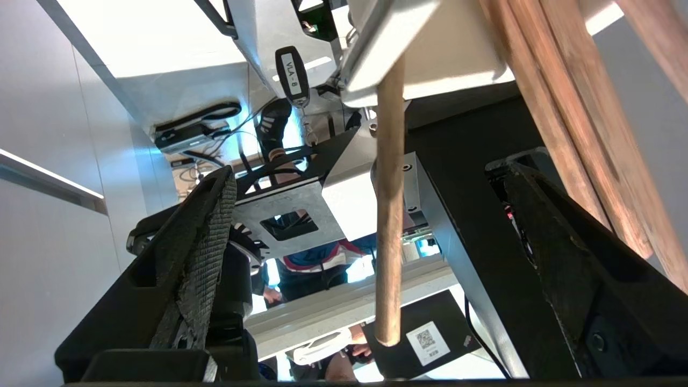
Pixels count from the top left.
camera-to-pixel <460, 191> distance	1.0 feet
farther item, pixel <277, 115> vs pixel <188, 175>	pixel <188, 175>
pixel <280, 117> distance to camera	4.2 feet
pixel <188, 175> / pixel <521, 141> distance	4.9 feet
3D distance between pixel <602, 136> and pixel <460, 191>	0.6 feet
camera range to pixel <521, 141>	1.0 feet
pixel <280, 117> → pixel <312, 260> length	1.9 feet
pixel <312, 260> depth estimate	4.6 feet
